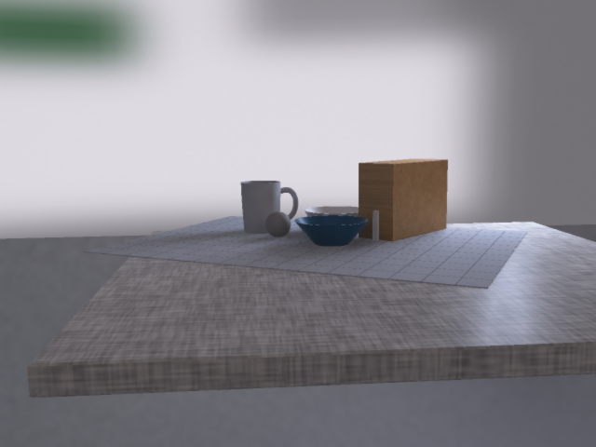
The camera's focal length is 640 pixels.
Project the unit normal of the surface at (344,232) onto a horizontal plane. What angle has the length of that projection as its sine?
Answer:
50 deg
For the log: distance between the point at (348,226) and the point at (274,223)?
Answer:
15.3 cm
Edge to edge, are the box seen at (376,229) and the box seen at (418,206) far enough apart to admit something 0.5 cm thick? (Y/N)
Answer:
Y
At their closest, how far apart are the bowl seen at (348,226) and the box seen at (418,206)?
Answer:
1.4 cm
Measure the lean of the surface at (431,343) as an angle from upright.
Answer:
90 deg
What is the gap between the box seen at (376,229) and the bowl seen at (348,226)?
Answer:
0.7 cm
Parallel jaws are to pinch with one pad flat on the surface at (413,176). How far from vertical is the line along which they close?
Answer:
90 deg
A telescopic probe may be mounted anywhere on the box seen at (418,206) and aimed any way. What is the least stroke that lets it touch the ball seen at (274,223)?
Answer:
11.4 cm
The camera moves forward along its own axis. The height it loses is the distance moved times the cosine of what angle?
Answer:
82 deg
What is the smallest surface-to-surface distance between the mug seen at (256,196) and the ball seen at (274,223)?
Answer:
2.1 cm
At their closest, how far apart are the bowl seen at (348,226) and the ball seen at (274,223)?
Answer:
3.2 cm
